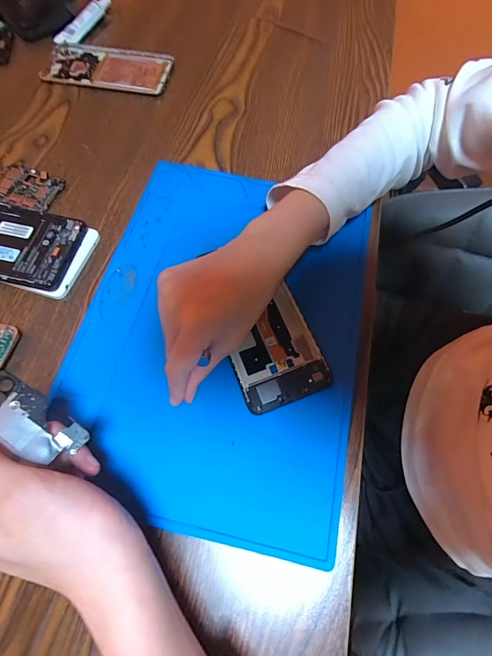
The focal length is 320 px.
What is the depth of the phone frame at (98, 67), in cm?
39.6
